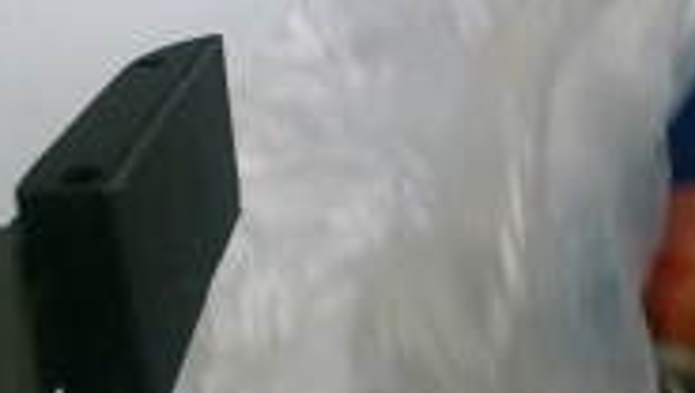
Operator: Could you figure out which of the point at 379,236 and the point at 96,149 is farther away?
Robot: The point at 379,236.
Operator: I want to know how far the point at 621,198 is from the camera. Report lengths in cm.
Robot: 19.2 cm.
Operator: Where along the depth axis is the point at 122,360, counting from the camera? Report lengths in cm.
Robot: 8.3 cm.
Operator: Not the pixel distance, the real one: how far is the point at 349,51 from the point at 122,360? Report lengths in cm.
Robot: 25.1 cm.
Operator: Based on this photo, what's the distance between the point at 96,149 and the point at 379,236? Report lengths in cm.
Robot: 20.1 cm.
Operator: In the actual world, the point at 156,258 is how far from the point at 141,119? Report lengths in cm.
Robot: 1.4 cm.
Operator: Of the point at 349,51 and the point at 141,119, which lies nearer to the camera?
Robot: The point at 141,119.
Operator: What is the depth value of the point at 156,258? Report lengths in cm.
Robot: 8.6 cm.
